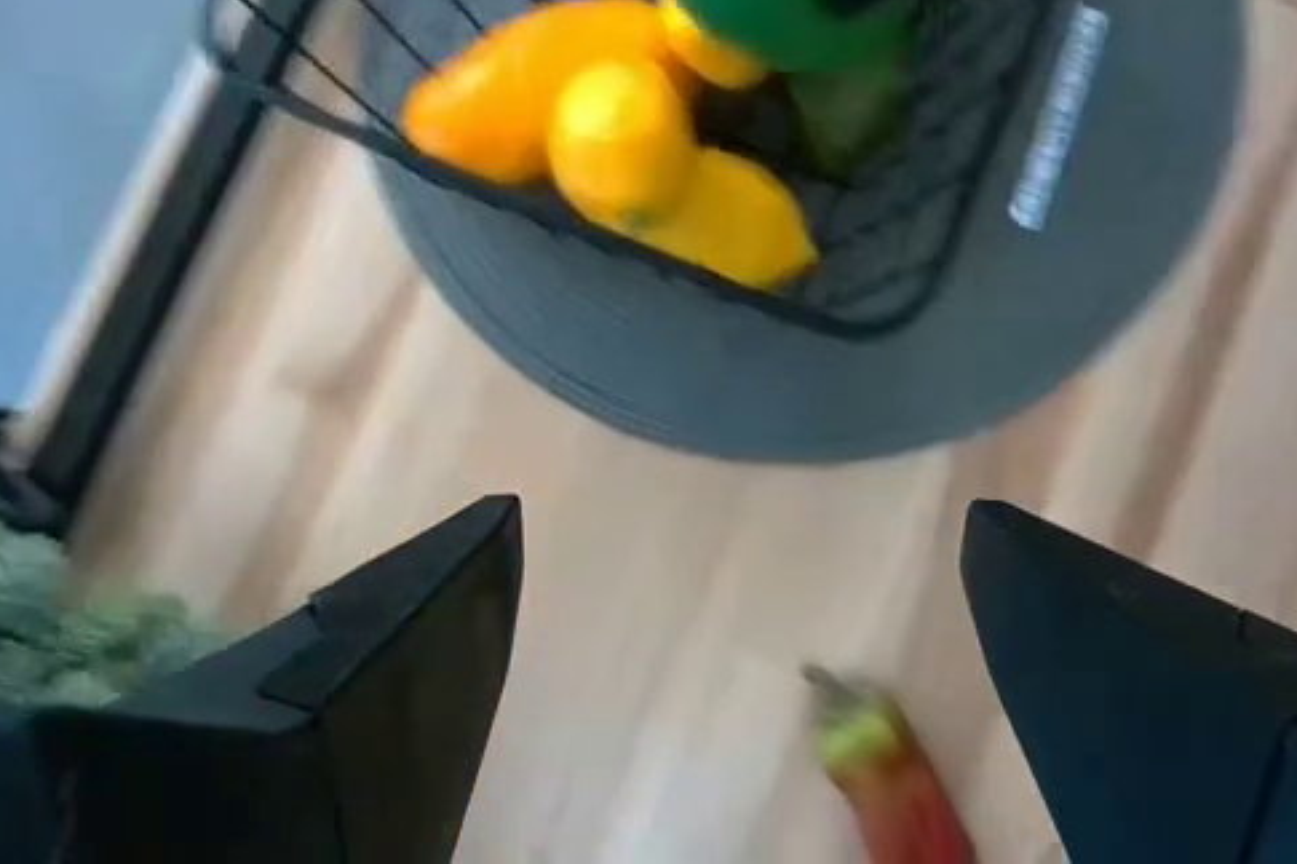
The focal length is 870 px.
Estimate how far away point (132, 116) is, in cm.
129.7
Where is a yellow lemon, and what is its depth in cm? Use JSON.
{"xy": [720, 62], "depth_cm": 29.8}
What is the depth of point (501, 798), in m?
0.332
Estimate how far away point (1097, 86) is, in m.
0.349
